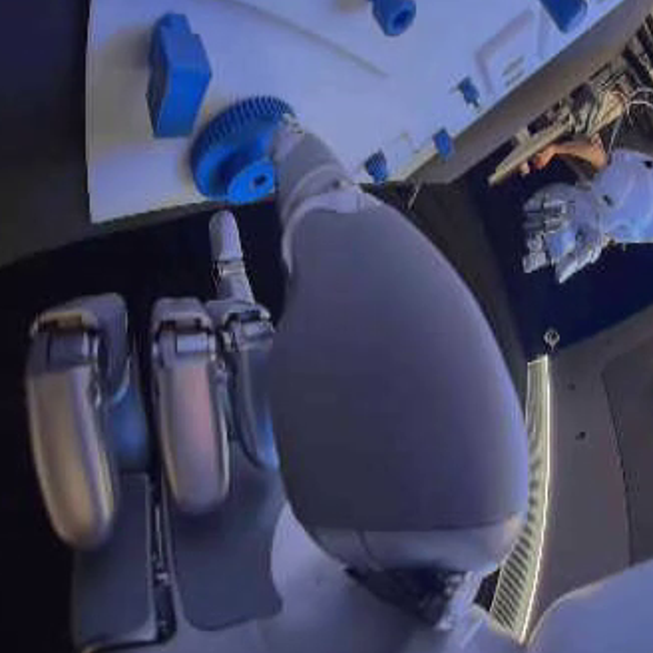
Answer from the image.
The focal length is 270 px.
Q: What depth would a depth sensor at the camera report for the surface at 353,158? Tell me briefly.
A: 21.5 centimeters or so.
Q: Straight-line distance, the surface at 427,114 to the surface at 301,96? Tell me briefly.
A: Around 15.2 centimeters.
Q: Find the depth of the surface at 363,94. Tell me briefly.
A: Its depth is about 13.3 centimeters.
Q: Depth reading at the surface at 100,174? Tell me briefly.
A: 8.1 centimeters, roughly.
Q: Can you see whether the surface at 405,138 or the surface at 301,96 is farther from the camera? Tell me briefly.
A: I'd go with the surface at 405,138.
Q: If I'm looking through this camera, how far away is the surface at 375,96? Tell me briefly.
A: The depth is 14.1 centimeters.
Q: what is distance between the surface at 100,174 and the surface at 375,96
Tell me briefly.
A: It comes to 15.7 centimeters.
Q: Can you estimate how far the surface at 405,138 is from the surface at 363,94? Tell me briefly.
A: The distance is about 11.6 centimeters.
